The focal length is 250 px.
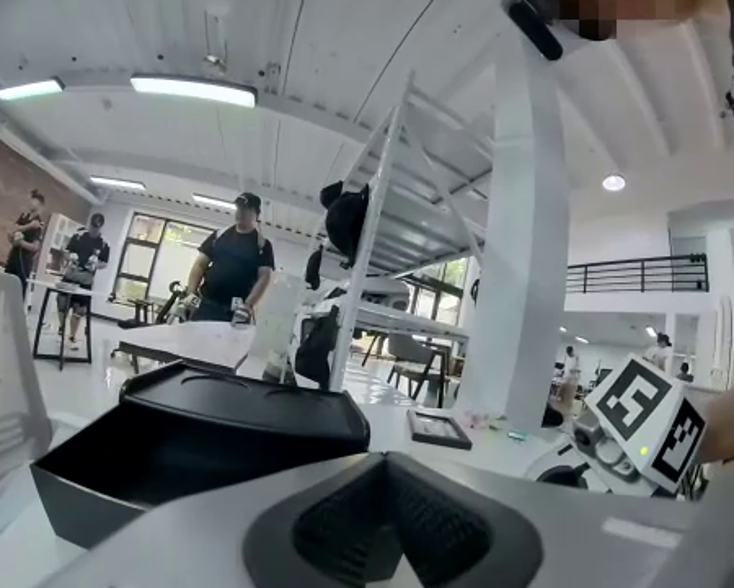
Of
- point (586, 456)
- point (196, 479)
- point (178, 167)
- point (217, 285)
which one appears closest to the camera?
point (586, 456)

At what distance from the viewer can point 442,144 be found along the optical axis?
3.550 ft

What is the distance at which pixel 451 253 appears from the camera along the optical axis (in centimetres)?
129.4

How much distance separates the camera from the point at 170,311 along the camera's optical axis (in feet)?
9.10

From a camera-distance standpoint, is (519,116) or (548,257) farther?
(519,116)

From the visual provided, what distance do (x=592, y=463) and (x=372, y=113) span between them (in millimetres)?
2746

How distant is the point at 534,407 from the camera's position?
2.093 ft

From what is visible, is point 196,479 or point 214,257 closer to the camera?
point 196,479

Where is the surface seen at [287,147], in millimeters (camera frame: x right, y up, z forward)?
(-981, 1826, 2844)

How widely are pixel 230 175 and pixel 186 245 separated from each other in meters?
2.29

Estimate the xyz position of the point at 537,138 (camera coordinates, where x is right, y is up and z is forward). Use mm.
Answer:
(634, 624, 760)

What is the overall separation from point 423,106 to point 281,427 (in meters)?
1.20

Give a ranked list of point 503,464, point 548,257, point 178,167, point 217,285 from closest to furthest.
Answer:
point 503,464 < point 548,257 < point 217,285 < point 178,167

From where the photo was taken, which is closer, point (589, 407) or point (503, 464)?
point (589, 407)

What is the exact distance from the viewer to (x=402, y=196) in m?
0.88

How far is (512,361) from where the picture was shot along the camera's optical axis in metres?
0.62

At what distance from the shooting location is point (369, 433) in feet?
0.74

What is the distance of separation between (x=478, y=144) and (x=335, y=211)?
2.591 feet

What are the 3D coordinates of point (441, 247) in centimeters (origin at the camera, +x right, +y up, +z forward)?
(38.5, 25.0, 125.7)

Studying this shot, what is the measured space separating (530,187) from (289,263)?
5.06 meters

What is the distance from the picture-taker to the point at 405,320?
85.1cm

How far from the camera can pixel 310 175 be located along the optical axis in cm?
341.0

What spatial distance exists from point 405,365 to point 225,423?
6.188 feet
